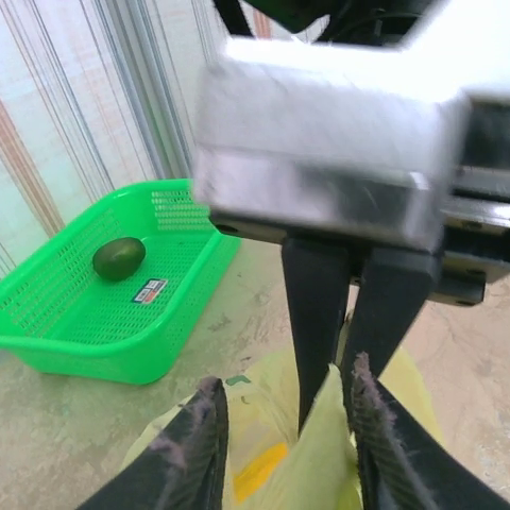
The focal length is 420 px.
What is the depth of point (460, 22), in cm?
6.5
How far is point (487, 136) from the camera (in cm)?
6.5
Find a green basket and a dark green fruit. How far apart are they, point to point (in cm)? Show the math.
Green basket: pixel (72, 323), depth ~ 57.9 cm
Dark green fruit: pixel (118, 259), depth ~ 61.8 cm
Gap in the image plane ~ 10.2 cm
Depth gap = 61.8 - 57.9 = 3.9 cm
Distance = sqrt(gap in the image plane**2 + depth gap**2) = sqrt(10.2**2 + 3.9**2) = 10.9 cm
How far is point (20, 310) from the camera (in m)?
0.53
